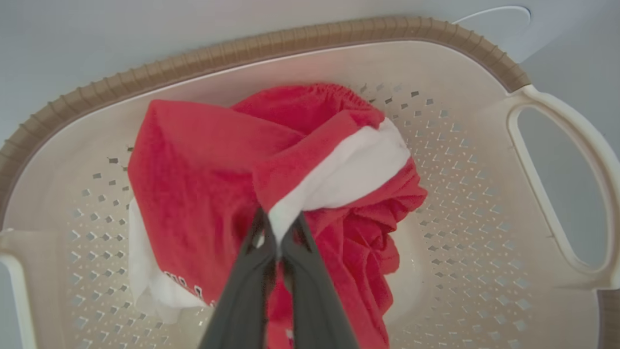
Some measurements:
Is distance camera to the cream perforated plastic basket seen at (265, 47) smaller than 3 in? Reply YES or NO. NO
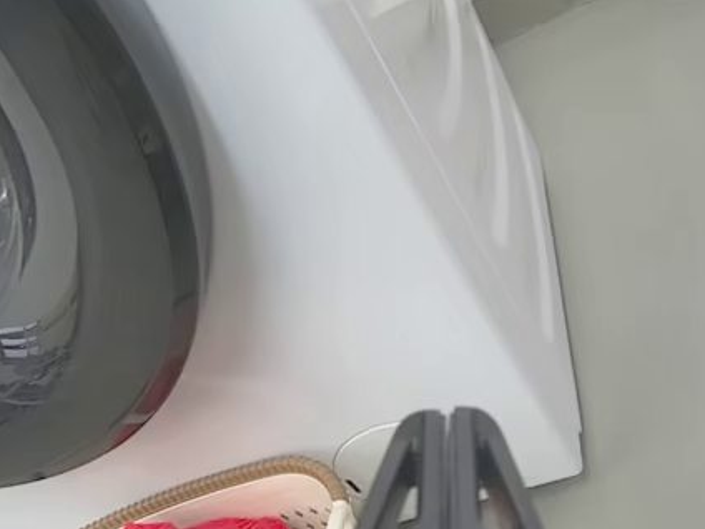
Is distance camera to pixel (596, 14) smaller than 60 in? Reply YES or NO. YES
